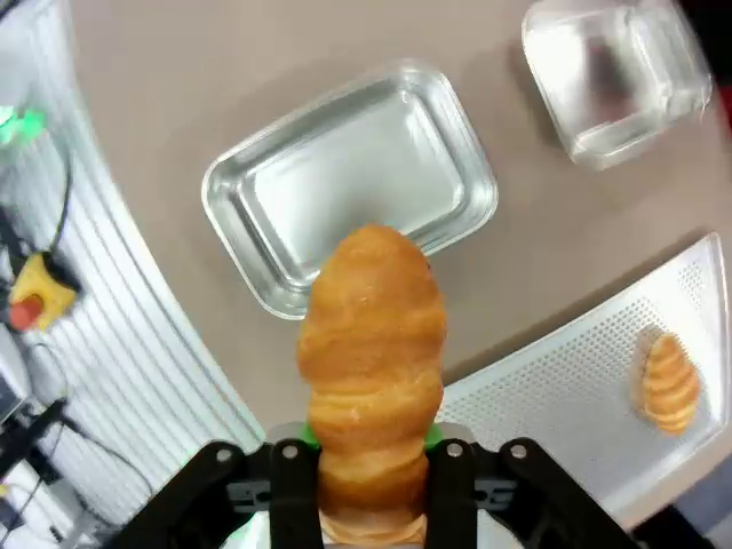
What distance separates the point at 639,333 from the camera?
36.5 centimetres

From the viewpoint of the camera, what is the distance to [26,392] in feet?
1.51

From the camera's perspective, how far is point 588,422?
388 mm

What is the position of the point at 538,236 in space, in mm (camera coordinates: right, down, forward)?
(149, -41, 339)

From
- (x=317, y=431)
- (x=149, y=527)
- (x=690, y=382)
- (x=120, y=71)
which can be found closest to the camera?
(x=149, y=527)

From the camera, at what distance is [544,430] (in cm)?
38.7

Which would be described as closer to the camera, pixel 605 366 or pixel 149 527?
pixel 149 527

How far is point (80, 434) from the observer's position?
1.782 feet

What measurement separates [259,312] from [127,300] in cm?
26.2

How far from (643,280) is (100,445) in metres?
0.79

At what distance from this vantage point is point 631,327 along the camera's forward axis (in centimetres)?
36.3

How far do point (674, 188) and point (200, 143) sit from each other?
1.468 ft

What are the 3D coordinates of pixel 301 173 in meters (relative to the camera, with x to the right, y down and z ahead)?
(-0.052, -0.086, 0.317)

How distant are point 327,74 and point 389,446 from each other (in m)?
0.29

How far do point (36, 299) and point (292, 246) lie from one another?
371 mm

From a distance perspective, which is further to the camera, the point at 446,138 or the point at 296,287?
the point at 296,287

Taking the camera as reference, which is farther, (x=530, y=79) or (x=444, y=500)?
(x=530, y=79)

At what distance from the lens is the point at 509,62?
0.987 feet

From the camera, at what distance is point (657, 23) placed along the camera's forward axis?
263mm

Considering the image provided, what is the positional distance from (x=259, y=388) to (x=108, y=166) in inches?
9.67

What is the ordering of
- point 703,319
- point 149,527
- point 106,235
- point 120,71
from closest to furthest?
point 149,527 < point 120,71 < point 703,319 < point 106,235

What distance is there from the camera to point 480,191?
0.935ft

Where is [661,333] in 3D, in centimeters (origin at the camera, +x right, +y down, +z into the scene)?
(31.7, 5.4, 36.6)
